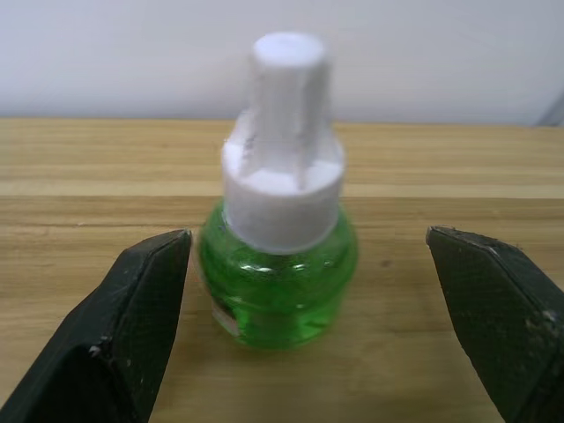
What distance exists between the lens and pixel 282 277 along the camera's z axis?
76 millimetres

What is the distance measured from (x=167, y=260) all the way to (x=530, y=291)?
0.073 metres

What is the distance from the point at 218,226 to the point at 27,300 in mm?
68

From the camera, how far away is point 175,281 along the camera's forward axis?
0.272ft

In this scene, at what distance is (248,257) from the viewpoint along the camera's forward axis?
7.5 centimetres

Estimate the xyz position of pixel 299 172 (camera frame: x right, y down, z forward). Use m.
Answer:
(0.003, -0.006, 0.061)

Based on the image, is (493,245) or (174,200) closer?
(493,245)

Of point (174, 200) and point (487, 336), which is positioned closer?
point (487, 336)

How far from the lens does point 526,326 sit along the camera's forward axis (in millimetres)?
62

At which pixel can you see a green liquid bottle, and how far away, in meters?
(279, 265), 0.075 meters

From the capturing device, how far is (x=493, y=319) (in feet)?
0.232

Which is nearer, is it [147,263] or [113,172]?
[147,263]

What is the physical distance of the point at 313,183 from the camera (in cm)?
6.1

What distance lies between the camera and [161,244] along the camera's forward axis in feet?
0.264

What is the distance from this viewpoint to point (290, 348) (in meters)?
0.089

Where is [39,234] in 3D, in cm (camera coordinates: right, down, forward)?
(-8.3, 0.9, 12.1)

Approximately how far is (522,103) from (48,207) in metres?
0.231

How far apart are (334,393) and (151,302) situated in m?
0.051
